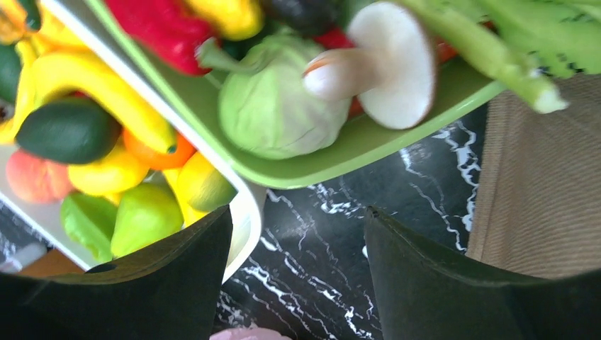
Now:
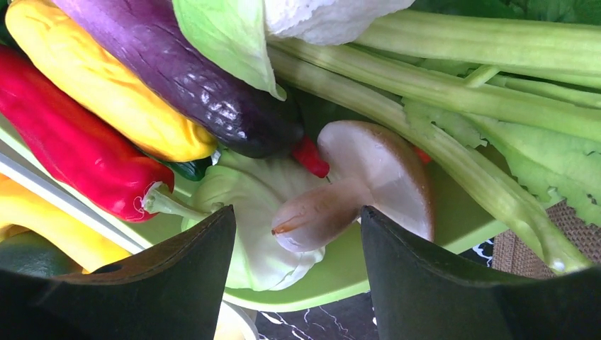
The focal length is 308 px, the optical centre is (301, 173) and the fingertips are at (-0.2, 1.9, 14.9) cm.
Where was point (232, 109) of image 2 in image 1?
out of view
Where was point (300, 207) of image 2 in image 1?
[332, 56]
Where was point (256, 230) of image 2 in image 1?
[289, 82]
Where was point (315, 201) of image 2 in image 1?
[342, 52]
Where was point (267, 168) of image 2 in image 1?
[303, 45]
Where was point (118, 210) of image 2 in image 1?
[176, 53]
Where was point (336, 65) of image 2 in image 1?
out of view
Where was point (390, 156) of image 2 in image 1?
[408, 26]
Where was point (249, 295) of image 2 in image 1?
[265, 168]
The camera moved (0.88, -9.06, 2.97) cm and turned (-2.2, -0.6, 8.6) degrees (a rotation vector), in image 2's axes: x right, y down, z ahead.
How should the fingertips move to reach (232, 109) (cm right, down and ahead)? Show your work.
Match in image 1: out of view, so can't triangulate
Depth ≈ 13.7 cm
Right of the camera = (x − centre x) × depth ÷ focal length = (232 − 301) × 13.7 ÷ 308 = -3.1 cm
Down from the camera = (y − centre y) × depth ÷ focal length = (109 − 173) × 13.7 ÷ 308 = -2.8 cm
Offset = (right, down, depth) − fingertips = (-3.1, -2.8, 13.7) − (-0.2, 1.9, 14.9) = (-2.9, -4.7, -1.2) cm
Between the fingers? no
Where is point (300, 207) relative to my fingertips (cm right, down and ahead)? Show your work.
Match in image 1: (332, 56)
Lens distortion: small
With the camera's turn undone = (332, 56) rotated by (2.2, 0.6, -8.6) degrees = (317, 39)
Disparity in y = 39 − 207 = -168 px
Pixels from centre = 39 − 173 = -134 px
Depth = (focal length × move down − pixels from centre × move ahead) ÷ disparity = (308 × (-9.06) − (-134) × 2.97) ÷ (-168) = (-2790.48 − (-397.98)) ÷ (-168) = -2392.5 ÷ (-168) = 14.2 cm
Right of the camera = (x − centre x) × depth ÷ focal length = (300 − 301) × 14.2 ÷ 308 = 0.0 cm
Down from the camera = (y − centre y) × depth ÷ focal length = (207 − 173) × 14.2 ÷ 308 = 1.6 cm
Offset = (right, down, depth) − fingertips = (0.0, 1.6, 14.2) − (-0.2, 1.9, 14.9) = (0.2, -0.3, -0.7) cm
Between the fingers? yes
